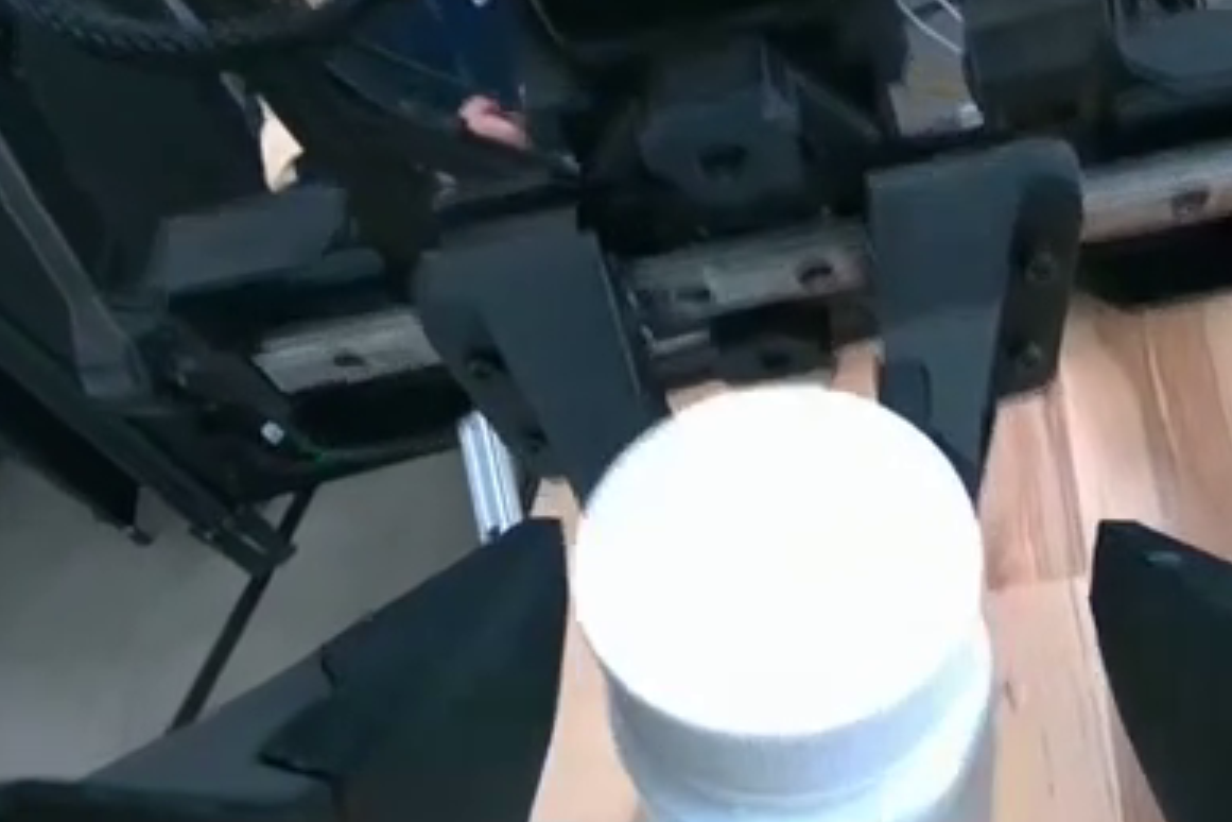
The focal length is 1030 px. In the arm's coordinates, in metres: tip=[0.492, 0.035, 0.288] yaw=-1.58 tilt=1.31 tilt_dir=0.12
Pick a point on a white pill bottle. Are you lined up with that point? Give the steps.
White pill bottle: at (781, 536)
Where the gripper would land if it went straight down: (846, 555)
Offset right in the image ~ 0.000 m
Offset up in the image ~ -0.011 m
Image right, in the arm's axes = (cos(yaw), sin(yaw)) = (cos(-1.58), sin(-1.58)) = (-0.009, -1.000)
Image up, in the arm's axes = (-sin(yaw), cos(yaw)) = (1.000, -0.009)
Move = offset right * image right + offset up * image up = 0.000 * (-0.009, -1.000) + (-0.011) * (1.000, -0.009) = (-0.011, 0.000) m
Target = tip + move = (0.492, 0.035) + (-0.011, 0.000) = (0.481, 0.035) m
Length of the move = sqrt((-0.011)**2 + 0.000**2) = 0.011 m
Lined up (within 0.02 m)? 0.011 < 0.02, so yes
